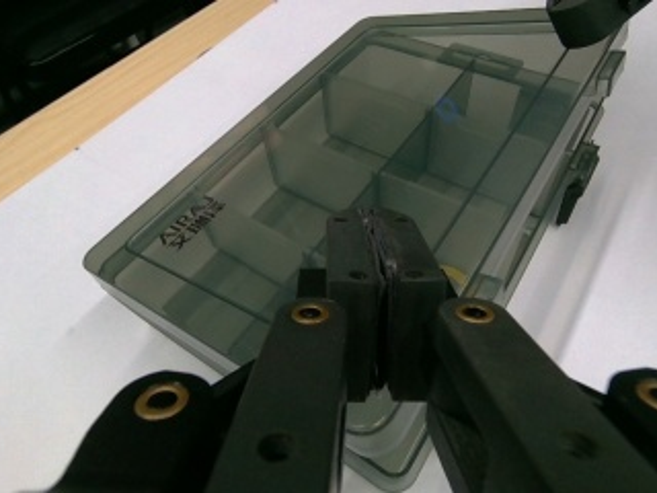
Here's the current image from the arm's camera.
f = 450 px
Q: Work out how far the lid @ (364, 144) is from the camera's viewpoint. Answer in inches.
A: 10.0 inches
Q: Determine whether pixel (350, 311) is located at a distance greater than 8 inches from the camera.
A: nope
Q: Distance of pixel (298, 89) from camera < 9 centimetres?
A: nope
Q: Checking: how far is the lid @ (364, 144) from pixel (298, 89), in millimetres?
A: 51 millimetres
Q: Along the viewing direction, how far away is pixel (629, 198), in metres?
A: 0.217 metres
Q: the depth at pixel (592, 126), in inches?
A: 7.6 inches
